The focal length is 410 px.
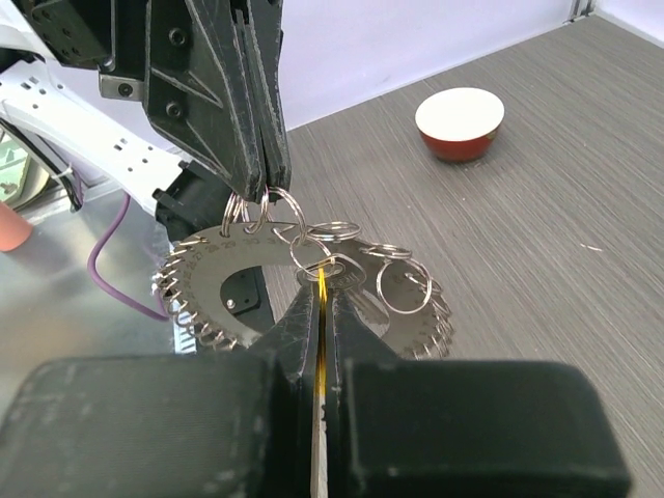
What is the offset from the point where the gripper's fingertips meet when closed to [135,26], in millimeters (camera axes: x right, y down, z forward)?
(-83, -114, 25)

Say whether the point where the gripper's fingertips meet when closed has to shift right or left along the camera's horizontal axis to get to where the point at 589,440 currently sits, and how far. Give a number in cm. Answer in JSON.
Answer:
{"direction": "right", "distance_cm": 2.2}

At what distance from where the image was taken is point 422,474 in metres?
0.03

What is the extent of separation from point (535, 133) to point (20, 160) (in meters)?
0.95

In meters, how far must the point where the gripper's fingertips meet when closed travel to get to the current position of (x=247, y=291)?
0.39

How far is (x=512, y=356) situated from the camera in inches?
15.90

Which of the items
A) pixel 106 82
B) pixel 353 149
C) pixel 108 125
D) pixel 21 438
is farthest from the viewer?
pixel 353 149

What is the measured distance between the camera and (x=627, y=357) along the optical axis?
380 mm

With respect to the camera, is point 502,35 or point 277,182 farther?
point 502,35

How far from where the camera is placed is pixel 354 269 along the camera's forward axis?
162 mm

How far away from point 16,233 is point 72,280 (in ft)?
0.56

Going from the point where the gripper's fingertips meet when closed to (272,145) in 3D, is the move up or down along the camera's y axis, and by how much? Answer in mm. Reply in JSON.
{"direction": "up", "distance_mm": 54}

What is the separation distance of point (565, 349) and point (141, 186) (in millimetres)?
470

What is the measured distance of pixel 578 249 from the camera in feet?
1.50

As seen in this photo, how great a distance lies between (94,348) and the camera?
1.720 ft

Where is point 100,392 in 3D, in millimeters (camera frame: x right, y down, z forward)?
(-19, 12, 33)

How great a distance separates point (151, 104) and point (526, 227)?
1.458 feet

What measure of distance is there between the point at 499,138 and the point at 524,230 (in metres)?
0.17

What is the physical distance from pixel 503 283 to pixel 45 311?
2.047 feet

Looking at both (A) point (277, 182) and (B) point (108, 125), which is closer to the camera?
(A) point (277, 182)

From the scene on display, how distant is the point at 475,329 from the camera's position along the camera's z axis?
0.43 meters

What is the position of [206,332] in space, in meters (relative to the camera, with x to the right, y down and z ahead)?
(-0.059, 0.039, 0.188)

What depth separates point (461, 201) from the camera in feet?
1.75

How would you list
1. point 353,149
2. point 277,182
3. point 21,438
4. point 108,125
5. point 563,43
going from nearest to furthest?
point 21,438 → point 277,182 → point 108,125 → point 353,149 → point 563,43

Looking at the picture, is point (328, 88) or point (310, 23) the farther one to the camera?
point (328, 88)

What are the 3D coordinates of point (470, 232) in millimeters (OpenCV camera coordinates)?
(170, -19, 504)

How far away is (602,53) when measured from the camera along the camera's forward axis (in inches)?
25.79
